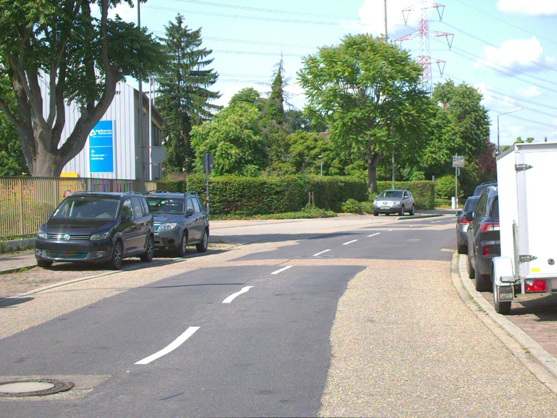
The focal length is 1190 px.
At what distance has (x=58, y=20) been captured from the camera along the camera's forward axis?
110 ft

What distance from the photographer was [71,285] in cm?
2179

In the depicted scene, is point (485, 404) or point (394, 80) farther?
point (394, 80)

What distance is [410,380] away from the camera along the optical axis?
9.79 m

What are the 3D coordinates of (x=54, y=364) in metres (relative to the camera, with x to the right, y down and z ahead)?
(-2.01, 1.39, 10.74)

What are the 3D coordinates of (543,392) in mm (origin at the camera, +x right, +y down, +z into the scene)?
(2080, 1426, 9363)

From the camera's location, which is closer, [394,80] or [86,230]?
[86,230]

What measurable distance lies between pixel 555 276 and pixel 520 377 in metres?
3.97

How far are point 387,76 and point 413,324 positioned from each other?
6458cm

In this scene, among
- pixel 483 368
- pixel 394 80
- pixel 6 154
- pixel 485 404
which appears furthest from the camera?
pixel 394 80

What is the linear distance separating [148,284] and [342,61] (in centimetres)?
6015

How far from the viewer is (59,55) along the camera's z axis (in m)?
34.8

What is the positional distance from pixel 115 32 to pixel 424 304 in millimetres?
21669

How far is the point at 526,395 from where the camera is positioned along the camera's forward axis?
911 centimetres

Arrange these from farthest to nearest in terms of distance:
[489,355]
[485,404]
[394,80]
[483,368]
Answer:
1. [394,80]
2. [489,355]
3. [483,368]
4. [485,404]

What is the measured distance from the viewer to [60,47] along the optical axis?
3512cm

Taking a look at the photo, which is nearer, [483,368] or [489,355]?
[483,368]

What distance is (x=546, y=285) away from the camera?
45.4 ft

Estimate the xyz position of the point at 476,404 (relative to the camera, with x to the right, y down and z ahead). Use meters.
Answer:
(1.45, 1.42, 8.75)

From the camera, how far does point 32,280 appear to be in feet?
75.2

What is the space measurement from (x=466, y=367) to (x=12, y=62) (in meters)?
27.5

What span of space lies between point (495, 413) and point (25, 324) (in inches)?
300

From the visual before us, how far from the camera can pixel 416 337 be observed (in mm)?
12798
